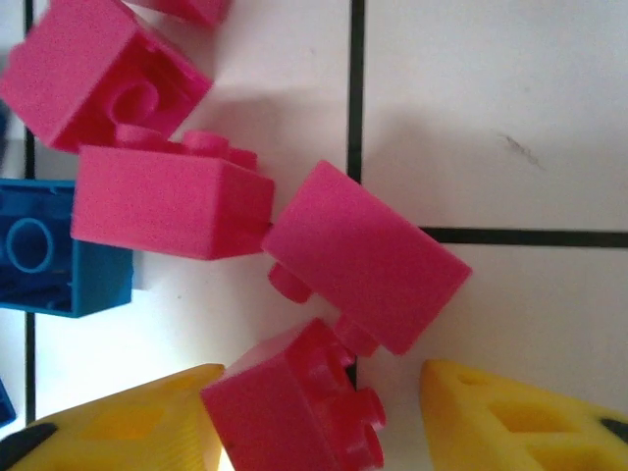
Q1. Would moving the gripper leftward in the image take it from the blue lego near (x=53, y=274) toward the pink lego near (x=287, y=411)?
A1. No.

Q2. If a bug swapped left and right in a detector, which object would it wrongly call the right one, the pink lego near (x=287, y=411) or the blue lego near (x=53, y=274)?
A2. The blue lego.

Q3. If you push the pink brick near (x=88, y=73) sideways from its left side, as seen from the camera, does it move toward the gripper or away from the gripper?
A3. Toward the gripper.

